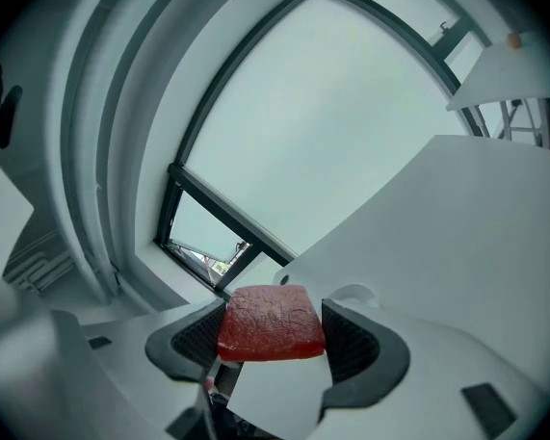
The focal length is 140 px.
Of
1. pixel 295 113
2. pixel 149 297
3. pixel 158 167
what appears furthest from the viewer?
pixel 149 297

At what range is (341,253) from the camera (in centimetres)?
40.0

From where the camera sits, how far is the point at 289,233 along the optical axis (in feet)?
3.253

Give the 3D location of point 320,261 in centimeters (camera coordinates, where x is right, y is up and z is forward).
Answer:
(15.2, -13.8, 46.5)

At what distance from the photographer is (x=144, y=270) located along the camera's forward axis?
114.2 centimetres

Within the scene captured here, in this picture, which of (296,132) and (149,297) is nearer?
(296,132)

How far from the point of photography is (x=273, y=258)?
100.4cm

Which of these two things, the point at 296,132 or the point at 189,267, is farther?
the point at 189,267

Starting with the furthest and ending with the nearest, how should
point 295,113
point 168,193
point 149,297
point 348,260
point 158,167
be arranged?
point 149,297
point 168,193
point 158,167
point 295,113
point 348,260

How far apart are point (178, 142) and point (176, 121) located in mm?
172

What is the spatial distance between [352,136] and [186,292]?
5.843 feet

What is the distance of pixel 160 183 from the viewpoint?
89.9 cm

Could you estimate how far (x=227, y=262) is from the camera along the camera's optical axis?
5.236 ft

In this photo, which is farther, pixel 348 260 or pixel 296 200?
pixel 296 200

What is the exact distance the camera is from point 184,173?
896 millimetres

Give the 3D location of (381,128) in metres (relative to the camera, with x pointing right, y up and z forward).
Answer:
(0.571, 0.494, 0.608)

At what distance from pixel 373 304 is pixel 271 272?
1043 millimetres

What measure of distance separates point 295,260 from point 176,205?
104.4 centimetres

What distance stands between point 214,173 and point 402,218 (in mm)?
1010

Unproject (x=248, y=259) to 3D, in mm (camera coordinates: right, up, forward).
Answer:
(-209, -307, 1091)

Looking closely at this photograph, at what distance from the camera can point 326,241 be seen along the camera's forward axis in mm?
526

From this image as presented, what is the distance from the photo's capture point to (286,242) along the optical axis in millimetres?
1029

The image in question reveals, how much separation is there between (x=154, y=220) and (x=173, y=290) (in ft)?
2.242
